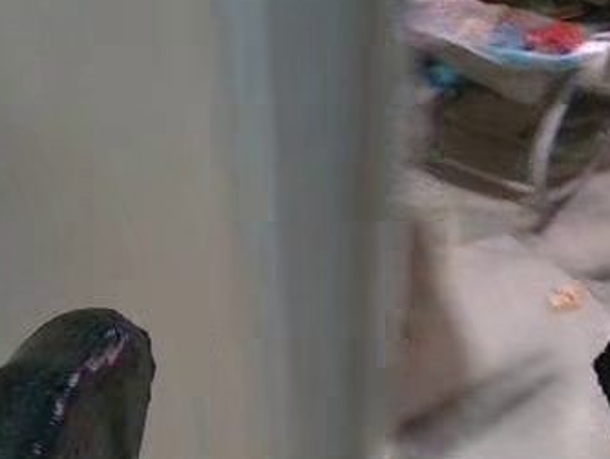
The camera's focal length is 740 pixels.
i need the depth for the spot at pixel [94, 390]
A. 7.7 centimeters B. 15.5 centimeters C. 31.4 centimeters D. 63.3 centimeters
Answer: A
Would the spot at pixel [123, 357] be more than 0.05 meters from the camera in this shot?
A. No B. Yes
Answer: B
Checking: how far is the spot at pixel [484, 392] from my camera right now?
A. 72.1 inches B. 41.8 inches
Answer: B
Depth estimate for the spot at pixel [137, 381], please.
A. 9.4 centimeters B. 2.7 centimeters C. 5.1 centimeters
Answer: A
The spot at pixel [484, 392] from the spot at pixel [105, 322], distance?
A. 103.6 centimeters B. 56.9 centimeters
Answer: A
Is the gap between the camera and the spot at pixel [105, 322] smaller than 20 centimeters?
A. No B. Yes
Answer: B
